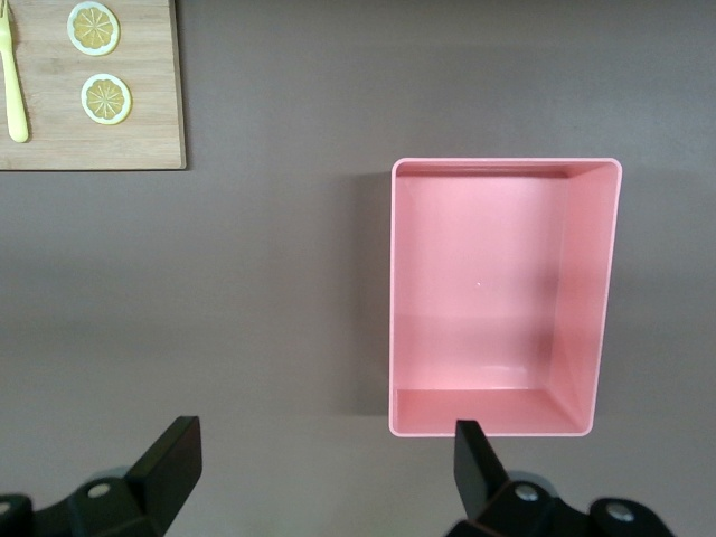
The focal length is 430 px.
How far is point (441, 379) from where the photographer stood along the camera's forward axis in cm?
60.2

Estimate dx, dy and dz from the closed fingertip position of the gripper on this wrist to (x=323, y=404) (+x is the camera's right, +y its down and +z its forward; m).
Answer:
(-0.041, 0.130, 0.446)

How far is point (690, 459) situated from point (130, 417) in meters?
0.809

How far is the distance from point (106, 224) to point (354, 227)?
323mm

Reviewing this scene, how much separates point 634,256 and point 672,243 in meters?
0.051

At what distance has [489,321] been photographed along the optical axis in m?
0.583

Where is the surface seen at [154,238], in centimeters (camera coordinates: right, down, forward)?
(-27.0, -4.1, 56.5)

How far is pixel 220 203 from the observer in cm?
55.5

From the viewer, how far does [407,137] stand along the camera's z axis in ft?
1.759

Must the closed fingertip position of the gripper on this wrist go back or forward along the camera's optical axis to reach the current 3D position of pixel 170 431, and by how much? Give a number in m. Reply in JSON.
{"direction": "back", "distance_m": 0.028}

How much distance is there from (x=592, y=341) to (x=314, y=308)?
34.0 cm

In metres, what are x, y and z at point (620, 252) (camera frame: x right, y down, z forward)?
(0.339, -0.023, 0.562)

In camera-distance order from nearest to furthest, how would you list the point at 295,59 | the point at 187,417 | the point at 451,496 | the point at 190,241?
1. the point at 187,417
2. the point at 295,59
3. the point at 190,241
4. the point at 451,496

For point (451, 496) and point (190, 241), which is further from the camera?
point (451, 496)

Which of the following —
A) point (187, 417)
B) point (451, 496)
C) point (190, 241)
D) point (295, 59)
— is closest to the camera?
point (187, 417)

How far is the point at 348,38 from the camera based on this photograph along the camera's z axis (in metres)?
0.514

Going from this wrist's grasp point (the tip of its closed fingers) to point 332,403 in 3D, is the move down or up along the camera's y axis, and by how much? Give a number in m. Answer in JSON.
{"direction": "down", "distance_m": 0.128}

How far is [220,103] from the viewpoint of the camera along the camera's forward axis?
1.741 ft

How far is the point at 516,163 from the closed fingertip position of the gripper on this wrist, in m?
0.403

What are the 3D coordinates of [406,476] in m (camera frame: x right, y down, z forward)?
(0.067, 0.302, 0.631)

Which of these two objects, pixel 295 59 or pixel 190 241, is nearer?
pixel 295 59

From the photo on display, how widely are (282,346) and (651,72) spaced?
1.894 feet

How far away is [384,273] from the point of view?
1.876ft

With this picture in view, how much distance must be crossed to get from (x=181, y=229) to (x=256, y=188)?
0.373 feet

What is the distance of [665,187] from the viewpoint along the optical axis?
544 mm

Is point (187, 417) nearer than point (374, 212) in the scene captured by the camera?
Yes

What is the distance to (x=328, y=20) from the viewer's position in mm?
510
